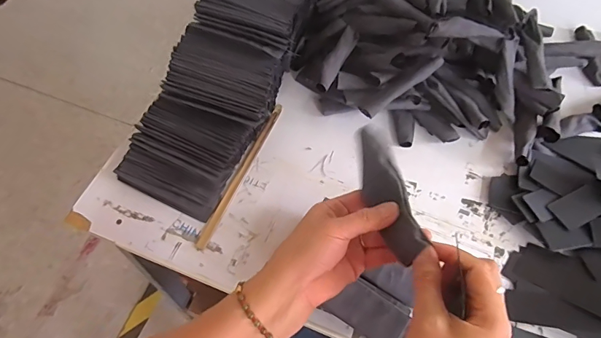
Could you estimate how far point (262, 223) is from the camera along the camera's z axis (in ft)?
1.94

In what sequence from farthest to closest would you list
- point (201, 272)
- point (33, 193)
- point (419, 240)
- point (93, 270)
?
point (33, 193) → point (93, 270) → point (201, 272) → point (419, 240)

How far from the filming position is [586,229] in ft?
1.92

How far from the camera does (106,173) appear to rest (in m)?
0.61

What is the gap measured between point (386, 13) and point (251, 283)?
1.643ft

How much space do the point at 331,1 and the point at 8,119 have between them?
58.01 inches

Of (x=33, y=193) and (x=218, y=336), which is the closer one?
(x=218, y=336)

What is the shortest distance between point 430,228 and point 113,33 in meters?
1.71

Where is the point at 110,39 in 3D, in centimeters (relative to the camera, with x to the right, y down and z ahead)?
(-82.6, -56.3, 178.7)

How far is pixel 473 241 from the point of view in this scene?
1.954 ft

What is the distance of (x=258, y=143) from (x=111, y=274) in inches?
35.98

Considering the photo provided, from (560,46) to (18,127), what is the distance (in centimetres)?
177.1

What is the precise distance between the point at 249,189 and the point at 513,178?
1.345 ft

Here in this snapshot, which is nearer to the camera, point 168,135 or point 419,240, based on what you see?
point 419,240

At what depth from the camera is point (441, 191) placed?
63.1cm

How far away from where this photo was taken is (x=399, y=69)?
65.8 cm

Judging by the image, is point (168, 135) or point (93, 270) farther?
point (93, 270)

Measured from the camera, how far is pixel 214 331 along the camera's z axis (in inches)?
13.36

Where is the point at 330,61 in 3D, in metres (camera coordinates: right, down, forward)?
(0.046, -0.167, 0.638)

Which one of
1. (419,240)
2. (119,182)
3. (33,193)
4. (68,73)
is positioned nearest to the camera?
(419,240)

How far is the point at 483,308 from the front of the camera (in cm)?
29.8

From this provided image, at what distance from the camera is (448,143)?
26.73 inches

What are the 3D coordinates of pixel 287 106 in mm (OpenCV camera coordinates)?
(-22, -106, 699)
